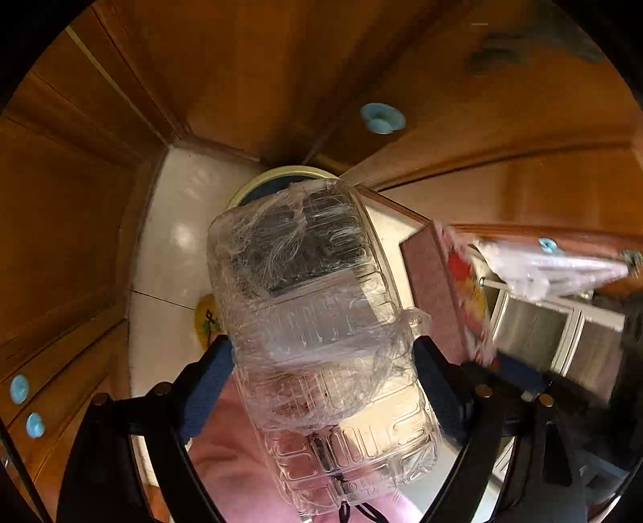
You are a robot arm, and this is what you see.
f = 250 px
(1) Tell me the distance from the camera to the round bin at (281, 177). Measure in inches. Round it. Just the number. Not visible? Then just say "NOT_FOUND".
Solution: 13
